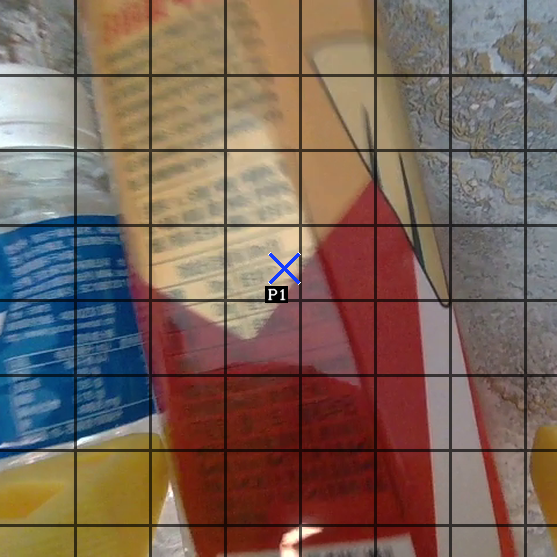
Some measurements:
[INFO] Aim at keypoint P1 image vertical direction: up
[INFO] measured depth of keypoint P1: 7.2 cm
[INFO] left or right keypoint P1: left
